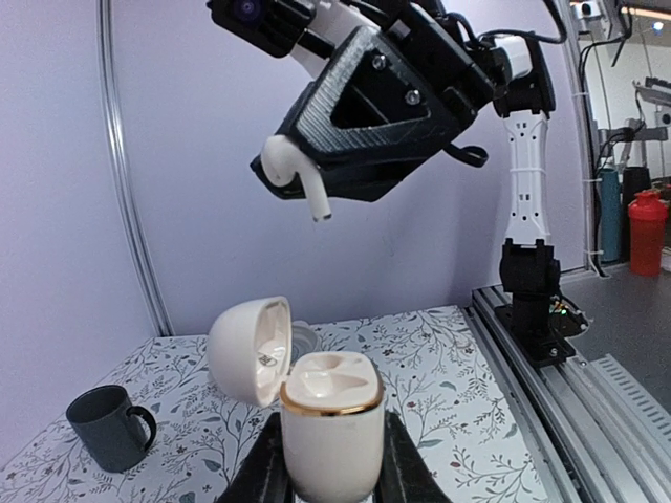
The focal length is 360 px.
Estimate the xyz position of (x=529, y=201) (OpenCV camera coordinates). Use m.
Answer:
(0.271, -0.062, 0.437)

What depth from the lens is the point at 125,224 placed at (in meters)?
0.747

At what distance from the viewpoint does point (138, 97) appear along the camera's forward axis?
0.699 meters

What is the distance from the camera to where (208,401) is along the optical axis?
0.488 m

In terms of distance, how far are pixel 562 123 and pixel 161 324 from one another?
1.024 metres

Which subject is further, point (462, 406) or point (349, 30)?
point (462, 406)

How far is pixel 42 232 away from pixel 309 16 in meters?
0.627

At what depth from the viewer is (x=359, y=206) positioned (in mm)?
700

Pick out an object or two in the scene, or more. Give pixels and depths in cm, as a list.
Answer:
- dark grey mug [111, 427]: 32.5 cm
- case [330, 431]: 6.1 cm
- white earbud [286, 166]: 10.8 cm

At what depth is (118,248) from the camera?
717mm

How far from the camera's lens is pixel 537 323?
465 mm

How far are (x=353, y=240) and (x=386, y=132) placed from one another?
23.39 inches

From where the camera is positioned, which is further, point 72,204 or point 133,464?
point 72,204

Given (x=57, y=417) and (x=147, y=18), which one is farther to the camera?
(x=147, y=18)

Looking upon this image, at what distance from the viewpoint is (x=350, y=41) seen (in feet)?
0.437

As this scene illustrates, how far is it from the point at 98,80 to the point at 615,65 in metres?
1.186

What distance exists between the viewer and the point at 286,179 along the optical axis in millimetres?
113

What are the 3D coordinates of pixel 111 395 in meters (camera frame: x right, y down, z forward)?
(-0.293, 0.198, 0.385)
